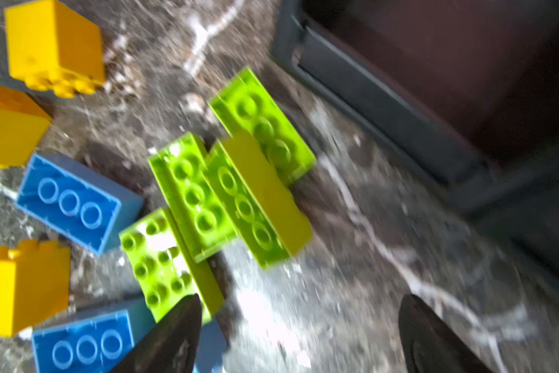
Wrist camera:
Scanning the image column by column from left to right, which do you reach first, the lime green brick at pixel (246, 109) or the yellow lego at pixel (53, 39)?
Answer: the yellow lego
Seen from the camera, is the motion left or right when the hand shifts sideways from where the yellow lego at pixel (53, 39) is to where the lime green brick at pixel (246, 109) is?
Answer: right
